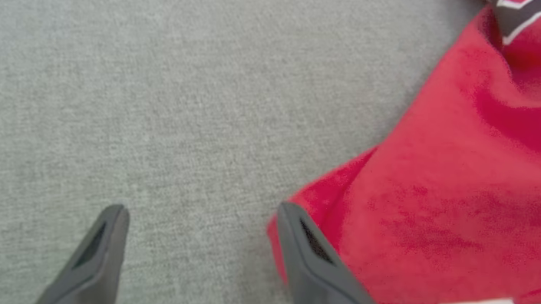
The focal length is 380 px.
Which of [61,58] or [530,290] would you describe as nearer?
[530,290]

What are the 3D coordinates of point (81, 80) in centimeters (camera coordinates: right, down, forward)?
(-8.0, -3.1, 15.2)

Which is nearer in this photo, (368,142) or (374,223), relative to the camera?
(374,223)

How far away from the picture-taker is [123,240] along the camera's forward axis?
0.296 ft

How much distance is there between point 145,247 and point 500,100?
14.6 centimetres

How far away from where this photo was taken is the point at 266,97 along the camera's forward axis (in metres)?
0.17

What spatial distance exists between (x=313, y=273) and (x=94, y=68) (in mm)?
131

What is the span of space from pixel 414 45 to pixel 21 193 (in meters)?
0.20

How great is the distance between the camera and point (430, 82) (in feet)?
0.57

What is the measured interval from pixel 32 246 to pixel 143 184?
0.04 metres

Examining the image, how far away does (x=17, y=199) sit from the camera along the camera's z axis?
112 millimetres

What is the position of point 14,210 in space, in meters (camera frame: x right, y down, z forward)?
(-0.083, 0.019, 0.109)

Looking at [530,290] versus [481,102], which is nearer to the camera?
[530,290]

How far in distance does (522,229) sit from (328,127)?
74mm

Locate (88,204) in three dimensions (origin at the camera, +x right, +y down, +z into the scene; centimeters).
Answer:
(-6.1, 1.7, 11.7)

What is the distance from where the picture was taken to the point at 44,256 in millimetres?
103

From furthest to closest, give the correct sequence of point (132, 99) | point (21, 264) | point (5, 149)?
point (132, 99), point (5, 149), point (21, 264)

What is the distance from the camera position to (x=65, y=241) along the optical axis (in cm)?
10.7

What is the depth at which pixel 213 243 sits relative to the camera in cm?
11.9

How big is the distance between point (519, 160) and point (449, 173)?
3.0 centimetres

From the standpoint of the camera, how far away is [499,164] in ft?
0.46

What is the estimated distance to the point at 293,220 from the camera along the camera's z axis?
0.10 m

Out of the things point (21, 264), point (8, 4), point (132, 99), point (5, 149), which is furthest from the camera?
point (8, 4)
